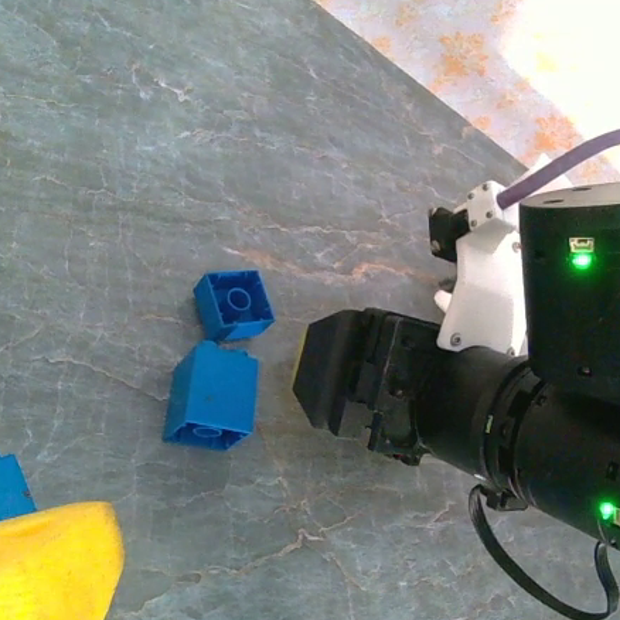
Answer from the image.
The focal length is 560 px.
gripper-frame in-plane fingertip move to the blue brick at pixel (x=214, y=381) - left: 80 mm, down: 63 mm
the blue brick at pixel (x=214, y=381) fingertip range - 179 mm
